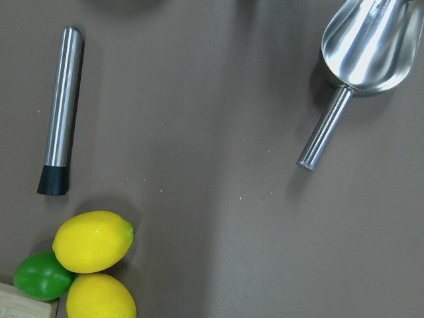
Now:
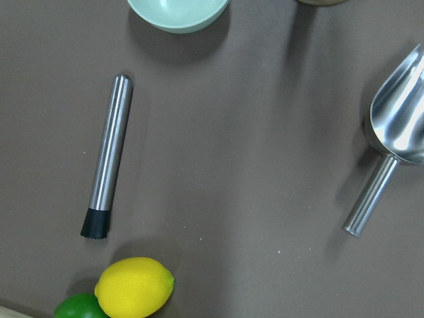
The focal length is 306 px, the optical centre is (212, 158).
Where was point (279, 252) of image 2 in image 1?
[240, 197]
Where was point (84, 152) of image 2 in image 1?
[38, 110]
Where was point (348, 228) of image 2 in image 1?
[302, 162]
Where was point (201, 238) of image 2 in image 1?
[162, 190]
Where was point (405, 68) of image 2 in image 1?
[356, 2]
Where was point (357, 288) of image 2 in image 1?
[320, 229]
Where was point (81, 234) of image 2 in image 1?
[38, 191]
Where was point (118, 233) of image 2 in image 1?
[77, 190]
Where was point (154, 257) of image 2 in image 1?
[115, 212]
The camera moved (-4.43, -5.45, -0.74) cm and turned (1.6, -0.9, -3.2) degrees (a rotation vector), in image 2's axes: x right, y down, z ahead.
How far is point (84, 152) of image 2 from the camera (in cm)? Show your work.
Match in image 1: (38, 110)
Lens distortion: small
Without the rotation = (38, 110) rotated by (-1.6, 0.9, 3.2) degrees = (48, 110)
Parallax in y = 110 − 152 = -42 px
Pixels from centre = 110 − 158 = -48 px
Depth = (focal length × move down − pixels from centre × move ahead) ÷ parallax = (306 × (-5.45) − (-48) × (-0.74)) ÷ (-42) = (-1667.7 − 35.52) ÷ (-42) = -1703.22 ÷ (-42) = 40.6 cm
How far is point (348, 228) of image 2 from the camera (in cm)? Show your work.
Match in image 1: (302, 162)
Lens distortion: small
Without the rotation = (302, 162) rotated by (-1.6, 0.9, 3.2) degrees = (307, 176)
Parallax in y = 176 − 228 = -52 px
Pixels from centre = 176 − 158 = 18 px
Depth = (focal length × move down − pixels from centre × move ahead) ÷ parallax = (306 × (-5.45) − 18 × (-0.74)) ÷ (-52) = (-1667.7 − (-13.32)) ÷ (-52) = -1654.38 ÷ (-52) = 31.8 cm
